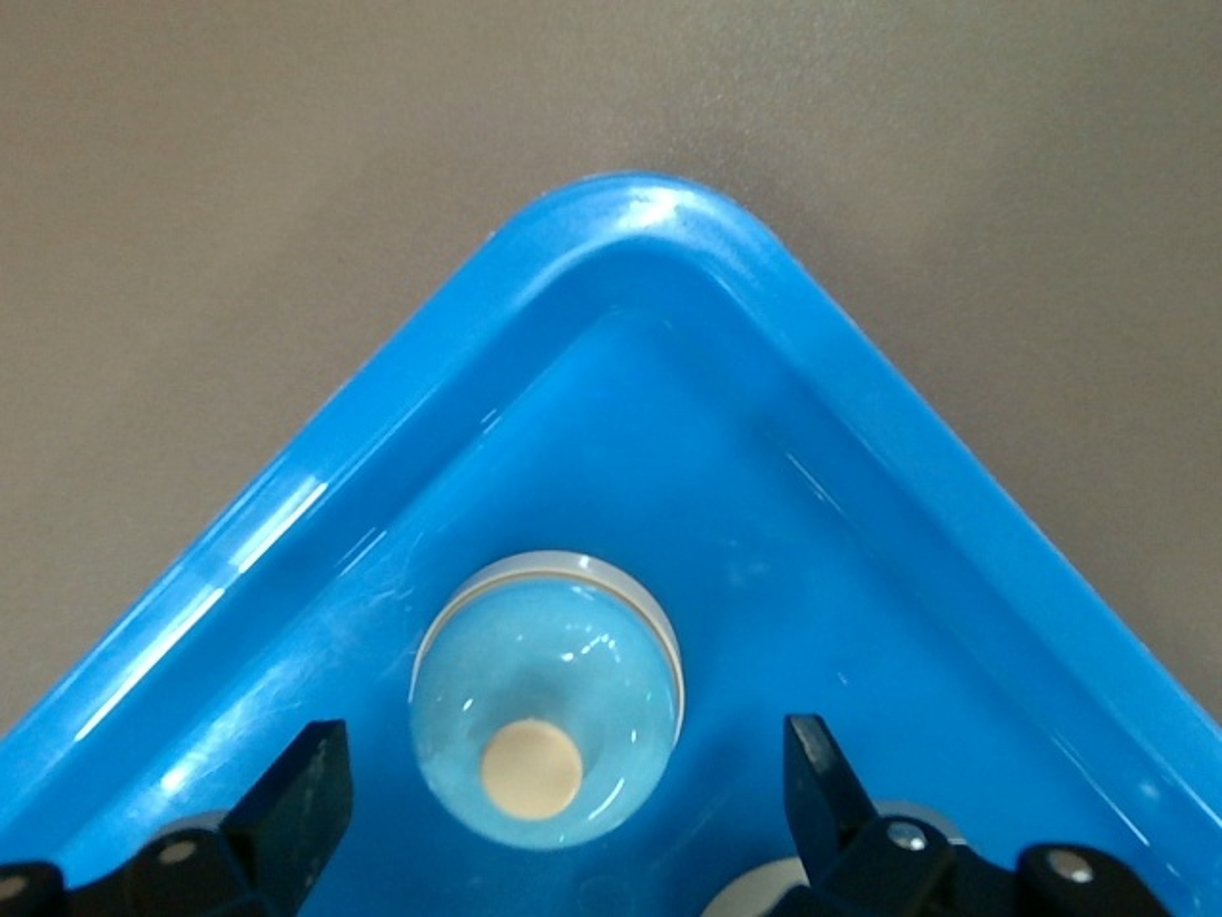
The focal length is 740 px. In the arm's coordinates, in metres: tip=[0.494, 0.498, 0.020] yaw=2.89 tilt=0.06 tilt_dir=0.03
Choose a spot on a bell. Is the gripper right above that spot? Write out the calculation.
Bell: pixel (548, 698)
Going straight down, the gripper lands at: (566, 730)
Offset right in the picture ≈ -0.003 m
Offset up in the picture ≈ 0.014 m
Picture right, in the arm's axes = (cos(yaw), sin(yaw)) = (cos(2.89), sin(2.89)) = (-0.969, 0.249)
Picture up, in the arm's axes = (-sin(yaw), cos(yaw)) = (-0.249, -0.969)
Move = offset right × picture right + offset up × picture up = -0.003 × (-0.969, 0.249) + 0.014 × (-0.249, -0.969) = (-0.001, -0.014) m
New position = tip + move = (0.494, 0.498) + (-0.001, -0.014) = (0.493, 0.484) m
Length of the move = √((-0.001)² + (-0.014)²) = 0.014 m
Lined up (within 0.02 m)? 0.014 < 0.02, so yes
